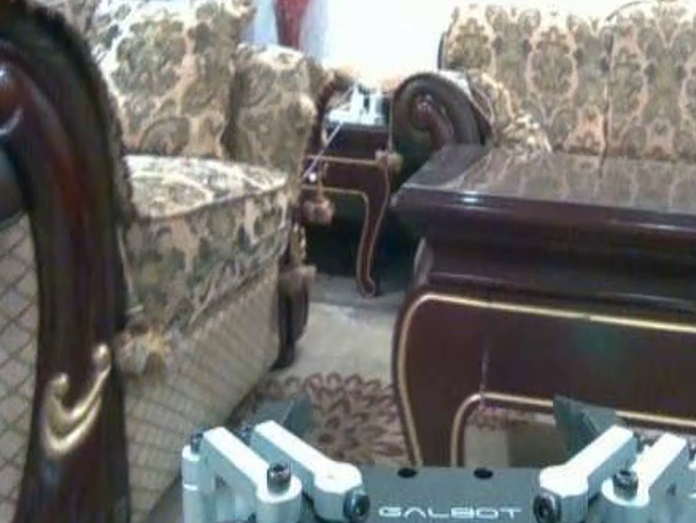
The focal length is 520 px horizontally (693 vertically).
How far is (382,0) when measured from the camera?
8.845ft

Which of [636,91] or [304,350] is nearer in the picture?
[304,350]

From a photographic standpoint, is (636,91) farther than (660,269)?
Yes

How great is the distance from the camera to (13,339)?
68.6cm

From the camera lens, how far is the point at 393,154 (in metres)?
1.88

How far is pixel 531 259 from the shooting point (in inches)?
24.22

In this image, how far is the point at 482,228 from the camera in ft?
2.00

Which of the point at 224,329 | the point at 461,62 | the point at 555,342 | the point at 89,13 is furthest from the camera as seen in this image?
the point at 461,62

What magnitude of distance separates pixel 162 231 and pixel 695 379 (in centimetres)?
77.2

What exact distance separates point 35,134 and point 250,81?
0.80m

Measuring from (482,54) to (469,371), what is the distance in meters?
1.87

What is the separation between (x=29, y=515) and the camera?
0.69 metres

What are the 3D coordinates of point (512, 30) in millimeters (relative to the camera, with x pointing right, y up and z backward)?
(752, 791, -2260)

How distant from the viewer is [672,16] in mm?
2100

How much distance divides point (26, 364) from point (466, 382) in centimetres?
55.3

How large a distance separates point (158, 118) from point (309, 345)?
2.212ft

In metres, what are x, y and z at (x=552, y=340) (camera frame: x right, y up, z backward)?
(0.260, -0.075, -0.634)

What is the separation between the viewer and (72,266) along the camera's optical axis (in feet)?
2.35

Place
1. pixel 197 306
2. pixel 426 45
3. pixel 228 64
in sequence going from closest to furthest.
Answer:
pixel 197 306 < pixel 228 64 < pixel 426 45

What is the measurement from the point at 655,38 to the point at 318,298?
1687 mm

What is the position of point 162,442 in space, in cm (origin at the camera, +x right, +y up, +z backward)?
(-32.0, -23.7, -95.8)

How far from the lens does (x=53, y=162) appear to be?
2.207 feet

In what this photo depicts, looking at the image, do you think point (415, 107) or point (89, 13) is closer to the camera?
point (89, 13)
